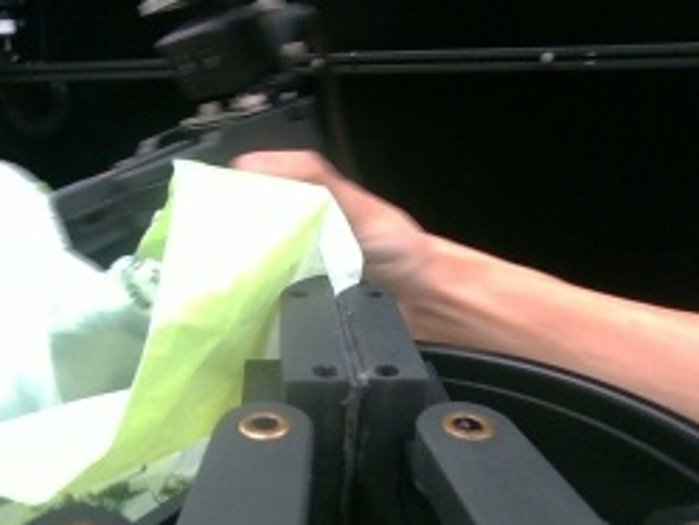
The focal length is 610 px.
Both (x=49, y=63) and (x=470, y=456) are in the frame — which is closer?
(x=470, y=456)

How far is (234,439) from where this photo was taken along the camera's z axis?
6.8cm

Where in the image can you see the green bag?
(85, 360)

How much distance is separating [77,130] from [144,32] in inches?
10.99

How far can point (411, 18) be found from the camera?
1.116 metres

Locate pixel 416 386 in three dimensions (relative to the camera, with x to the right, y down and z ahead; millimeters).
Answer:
(9, 16, 80)

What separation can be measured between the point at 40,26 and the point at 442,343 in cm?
132.4

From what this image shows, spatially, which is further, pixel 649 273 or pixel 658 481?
pixel 649 273

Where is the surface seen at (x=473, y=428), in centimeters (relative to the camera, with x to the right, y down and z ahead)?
(1.5, 2.0, 7.5)

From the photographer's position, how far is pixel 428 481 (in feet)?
0.229

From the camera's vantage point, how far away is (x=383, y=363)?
0.084 m

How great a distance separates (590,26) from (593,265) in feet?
1.374

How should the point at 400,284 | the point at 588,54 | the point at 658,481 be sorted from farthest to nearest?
the point at 588,54 → the point at 400,284 → the point at 658,481

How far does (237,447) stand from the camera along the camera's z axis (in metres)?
0.067

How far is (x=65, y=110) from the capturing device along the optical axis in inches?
51.72

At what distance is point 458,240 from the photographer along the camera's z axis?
4.023 feet

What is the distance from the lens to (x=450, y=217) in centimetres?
121.5

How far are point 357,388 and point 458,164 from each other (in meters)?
1.135
